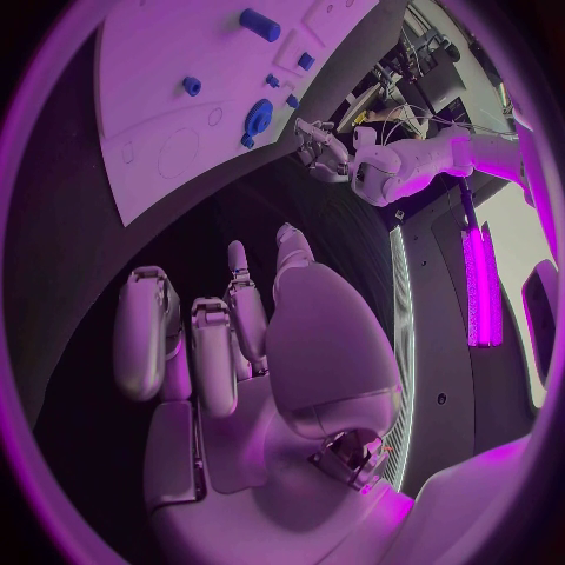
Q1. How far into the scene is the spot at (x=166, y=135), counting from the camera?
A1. 4.7 in

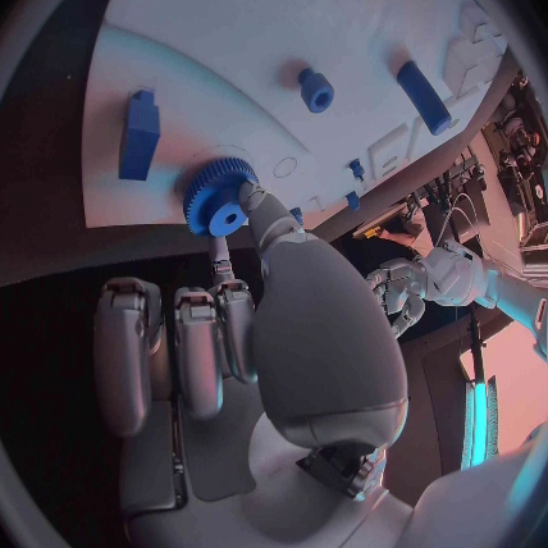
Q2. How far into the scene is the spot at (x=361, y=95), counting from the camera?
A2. 3.1 in

